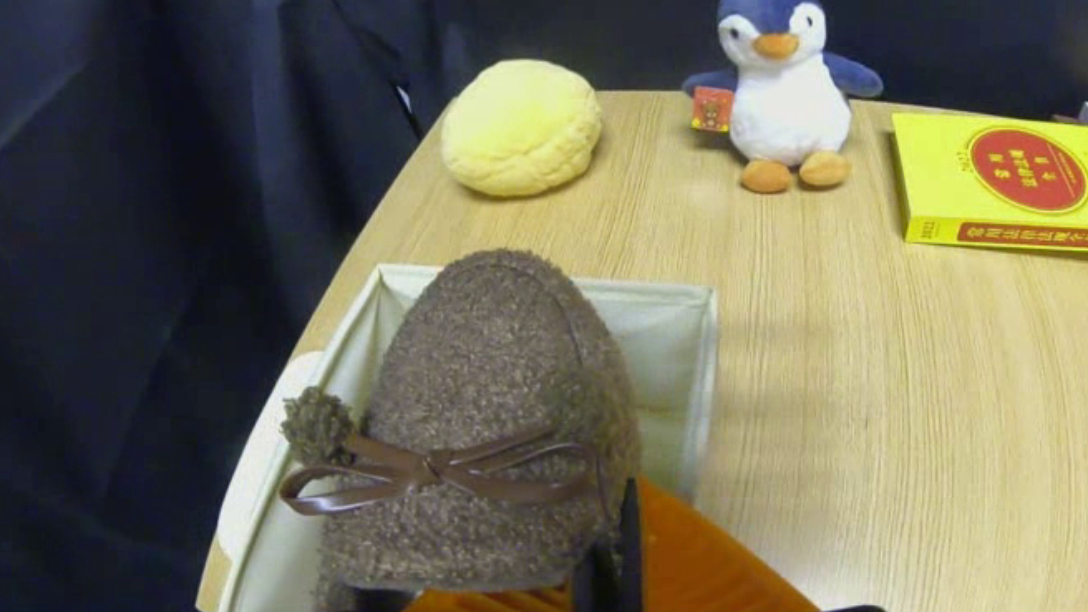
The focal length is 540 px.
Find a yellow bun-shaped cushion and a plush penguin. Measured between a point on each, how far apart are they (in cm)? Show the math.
Yellow bun-shaped cushion: pixel (521, 126), depth ≈ 49.0 cm
Plush penguin: pixel (782, 83), depth ≈ 46.0 cm
Offset across the image ≈ 24.5 cm
Depth offset = 49.0 - 46.0 = 3.0 cm
Straight-line distance = √(offset across the image² + depth offset²) = √(24.5² + 3.0²) = 24.7 cm
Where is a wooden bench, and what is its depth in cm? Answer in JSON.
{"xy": [944, 428], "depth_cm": 33.7}
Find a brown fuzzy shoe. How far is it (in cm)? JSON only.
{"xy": [488, 395], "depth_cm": 13.9}
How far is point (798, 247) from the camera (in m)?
0.473
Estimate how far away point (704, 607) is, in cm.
8.1
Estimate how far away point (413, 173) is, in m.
0.628
